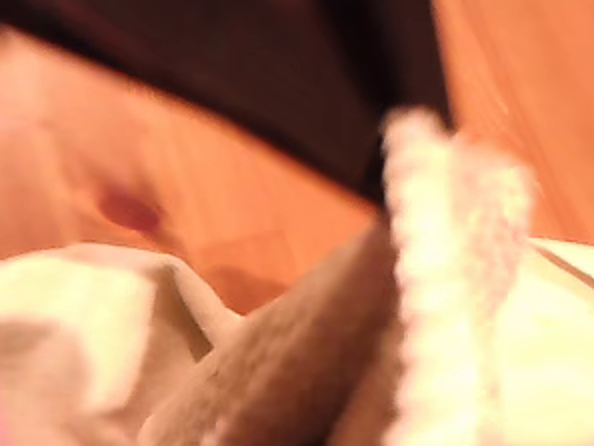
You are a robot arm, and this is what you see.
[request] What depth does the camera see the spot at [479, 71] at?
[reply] 50.0 cm.
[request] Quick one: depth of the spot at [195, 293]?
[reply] 40.0 cm.
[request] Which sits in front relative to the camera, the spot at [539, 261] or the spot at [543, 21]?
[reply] The spot at [539, 261].
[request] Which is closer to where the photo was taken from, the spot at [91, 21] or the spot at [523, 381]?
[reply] The spot at [91, 21].
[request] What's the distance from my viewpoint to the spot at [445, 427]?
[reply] 10.0 cm.
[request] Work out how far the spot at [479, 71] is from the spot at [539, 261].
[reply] 11.7 cm.
